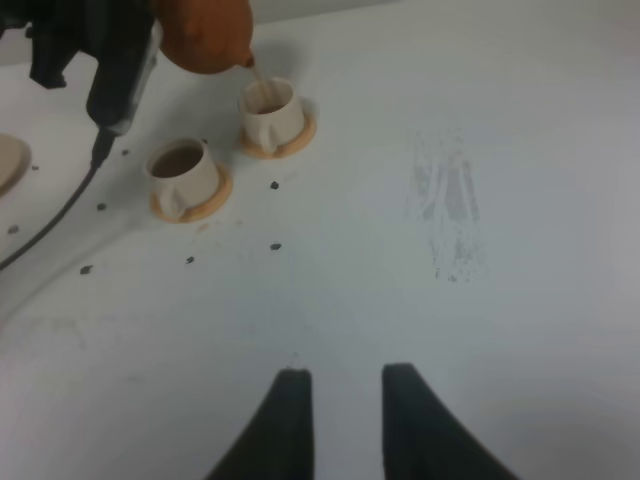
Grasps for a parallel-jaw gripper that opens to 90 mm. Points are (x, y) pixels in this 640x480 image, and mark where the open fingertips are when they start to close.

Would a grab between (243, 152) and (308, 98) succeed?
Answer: Yes

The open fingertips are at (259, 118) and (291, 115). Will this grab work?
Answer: No

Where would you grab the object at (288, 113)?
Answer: [[234, 133], [313, 110]]

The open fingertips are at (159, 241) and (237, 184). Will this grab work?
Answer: No

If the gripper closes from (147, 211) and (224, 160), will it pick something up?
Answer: Yes

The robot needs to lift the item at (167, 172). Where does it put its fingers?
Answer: [[145, 204], [226, 162]]

